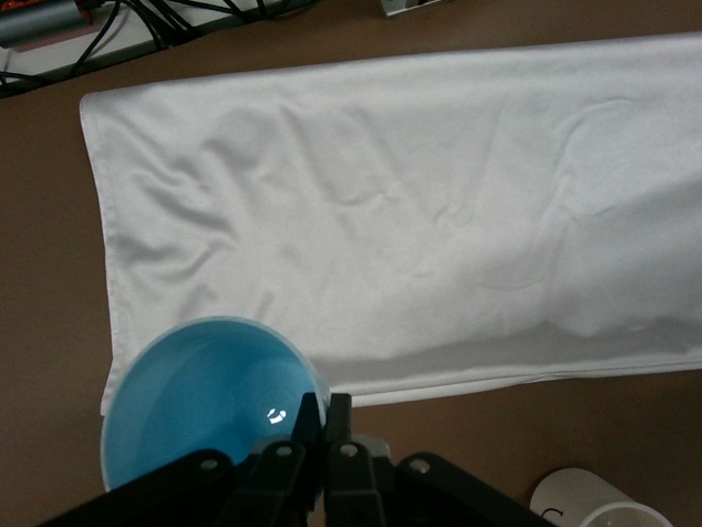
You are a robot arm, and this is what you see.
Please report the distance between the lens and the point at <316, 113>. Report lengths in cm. Looks like 44.6 cm.
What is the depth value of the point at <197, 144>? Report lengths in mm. Around 441 mm.
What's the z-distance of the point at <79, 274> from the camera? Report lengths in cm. 43.2 cm, roughly.
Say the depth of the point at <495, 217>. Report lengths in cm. 44.0 cm, roughly.
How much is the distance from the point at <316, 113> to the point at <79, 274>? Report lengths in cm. Roughly 29.1 cm.
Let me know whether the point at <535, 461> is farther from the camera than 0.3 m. Yes
